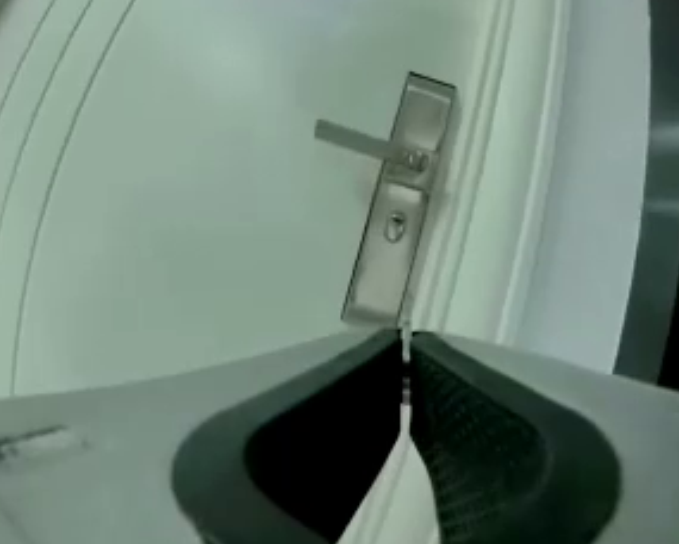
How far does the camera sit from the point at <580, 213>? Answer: 0.421 m
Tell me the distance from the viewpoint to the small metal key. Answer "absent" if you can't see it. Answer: absent
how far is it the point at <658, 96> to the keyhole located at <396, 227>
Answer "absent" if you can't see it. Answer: 0.476 m
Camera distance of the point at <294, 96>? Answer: 0.433 m
